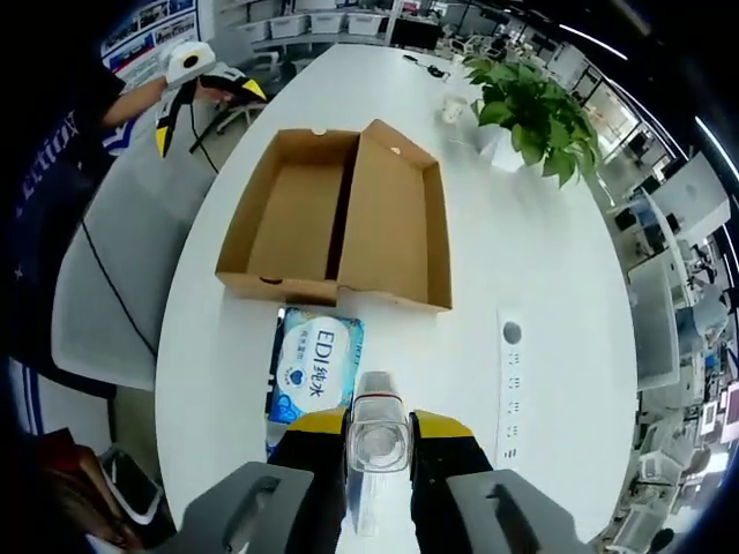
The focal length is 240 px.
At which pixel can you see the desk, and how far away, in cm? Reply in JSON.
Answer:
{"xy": [543, 266], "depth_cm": 44.0}

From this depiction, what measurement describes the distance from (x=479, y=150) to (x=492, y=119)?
196mm

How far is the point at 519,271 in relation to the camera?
0.42m

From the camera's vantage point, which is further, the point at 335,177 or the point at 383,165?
the point at 335,177

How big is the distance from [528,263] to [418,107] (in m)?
0.55

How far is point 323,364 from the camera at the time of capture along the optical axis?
252 millimetres

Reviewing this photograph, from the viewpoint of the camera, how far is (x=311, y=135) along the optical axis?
0.35m

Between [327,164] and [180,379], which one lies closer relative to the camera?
[180,379]

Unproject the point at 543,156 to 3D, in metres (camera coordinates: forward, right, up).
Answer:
(0.384, 0.358, 0.313)

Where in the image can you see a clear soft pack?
(375, 428)

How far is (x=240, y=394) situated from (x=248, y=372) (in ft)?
0.12

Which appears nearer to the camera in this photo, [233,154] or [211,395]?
[211,395]

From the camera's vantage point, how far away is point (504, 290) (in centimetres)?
40.0

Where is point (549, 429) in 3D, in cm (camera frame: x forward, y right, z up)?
(33.0, 31.7, -25.0)

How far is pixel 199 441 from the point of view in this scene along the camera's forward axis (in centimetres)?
24.0

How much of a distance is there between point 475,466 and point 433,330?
11.74 inches

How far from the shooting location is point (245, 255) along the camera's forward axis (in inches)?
12.64

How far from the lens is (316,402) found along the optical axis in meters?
0.23

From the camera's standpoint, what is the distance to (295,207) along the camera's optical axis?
38.1 cm
